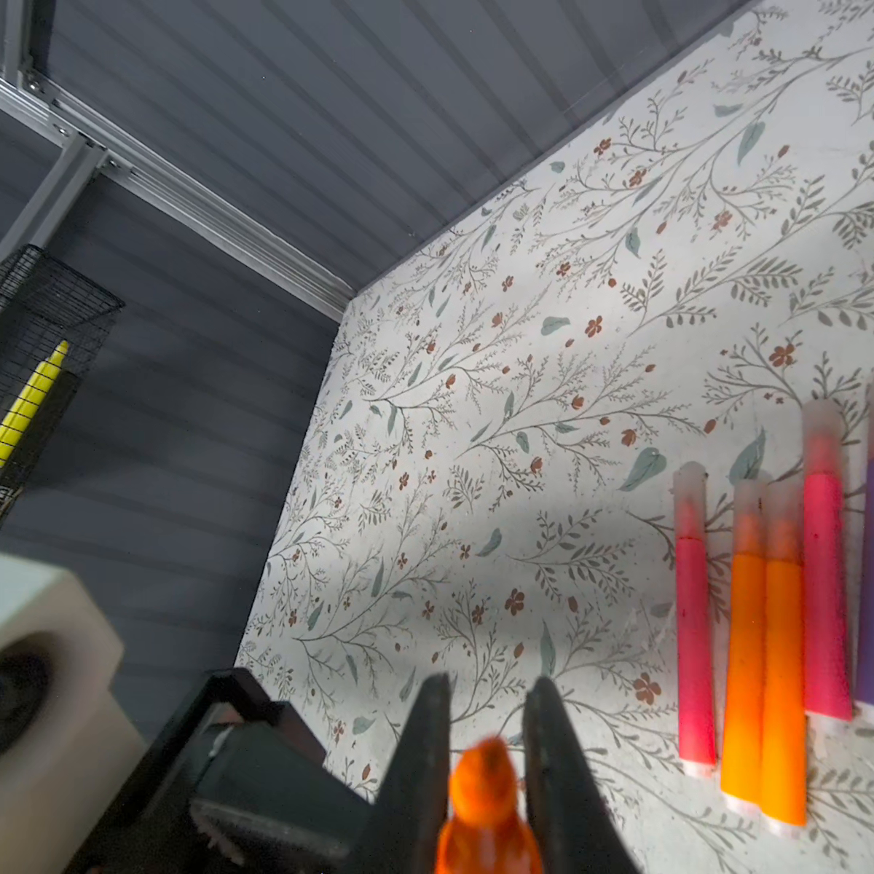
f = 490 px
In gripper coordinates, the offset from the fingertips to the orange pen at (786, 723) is 12.1 cm right, 10.1 cm down and 6.3 cm forward.
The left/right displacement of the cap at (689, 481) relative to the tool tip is 11.3 cm right.
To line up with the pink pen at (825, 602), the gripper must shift right.
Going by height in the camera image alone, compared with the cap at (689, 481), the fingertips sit lower.
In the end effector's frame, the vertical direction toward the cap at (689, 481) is down.
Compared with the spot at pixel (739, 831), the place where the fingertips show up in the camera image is higher.
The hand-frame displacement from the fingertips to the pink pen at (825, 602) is 14.0 cm right, 6.4 cm down and 8.7 cm forward.
